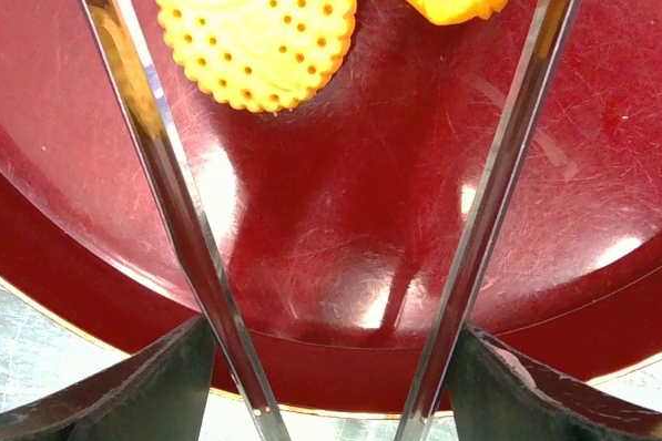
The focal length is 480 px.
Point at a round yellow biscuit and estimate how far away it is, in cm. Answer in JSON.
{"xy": [257, 49], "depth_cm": 11.6}
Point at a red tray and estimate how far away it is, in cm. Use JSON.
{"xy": [647, 244], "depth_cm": 14.8}
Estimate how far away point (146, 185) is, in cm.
14.8
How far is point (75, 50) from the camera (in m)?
0.132
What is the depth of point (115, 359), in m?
0.182
